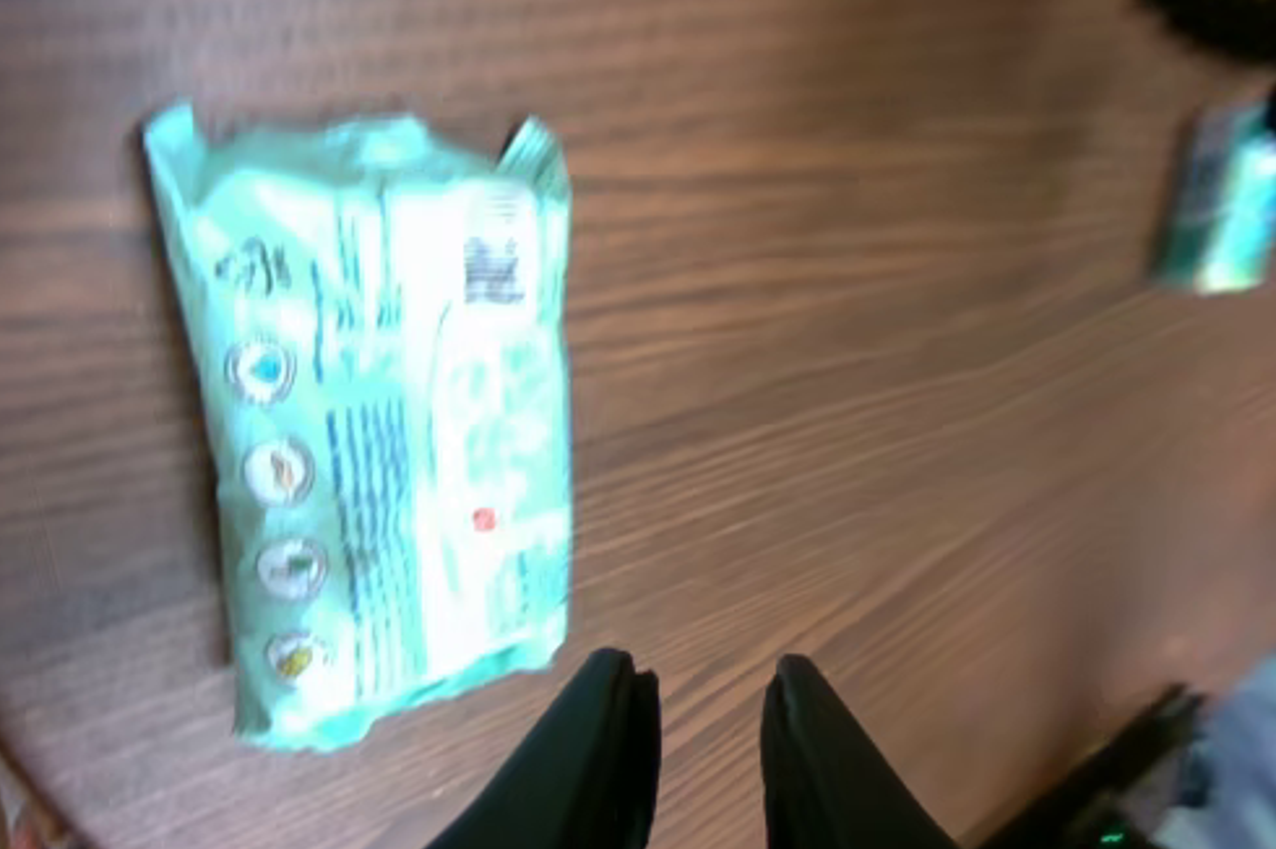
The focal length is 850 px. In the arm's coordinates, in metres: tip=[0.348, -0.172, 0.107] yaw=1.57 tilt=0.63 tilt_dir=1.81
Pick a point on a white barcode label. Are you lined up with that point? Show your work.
White barcode label: pixel (498, 251)
Going straight down, the gripper lands at: (414, 436)
Offset right in the image: about 0.022 m
Offset up in the image: about 0.035 m
Image right, in the arm's axes = (cos(yaw), sin(yaw)) = (cos(1.57), sin(1.57)) = (0.001, 1.000)
Image up, in the arm's axes = (-sin(yaw), cos(yaw)) = (-1.000, 0.001)
Move = offset right * image right + offset up * image up = 0.022 * (0.001, 1.000) + 0.035 * (-1.000, 0.001) = (-0.035, 0.022) m
Goal = tip + move = (0.348, -0.172) + (-0.035, 0.022) = (0.313, -0.150) m
Distance to move = sqrt((-0.035)^2 + 0.022^2) = 0.041 m
Lined up (within 0.02 m)? 0.041 >= 0.02, so no
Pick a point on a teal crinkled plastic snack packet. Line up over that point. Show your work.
Teal crinkled plastic snack packet: pixel (365, 246)
Going straight down, the gripper lands at: (414, 436)
Offset right in the image: about -0.004 m
Offset up in the image: about 0.038 m
Image right, in the arm's axes = (cos(yaw), sin(yaw)) = (cos(1.57), sin(1.57)) = (0.001, 1.000)
Image up, in the arm's axes = (-sin(yaw), cos(yaw)) = (-1.000, 0.001)
Move = offset right * image right + offset up * image up = -0.004 * (0.001, 1.000) + 0.038 * (-1.000, 0.001) = (-0.038, -0.004) m
Goal = tip + move = (0.348, -0.172) + (-0.038, -0.004) = (0.310, -0.176) m
Distance to move = sqrt((-0.038)^2 + (-0.004)^2) = 0.038 m
Lined up already (within 0.02 m)? 0.038 >= 0.02, so no
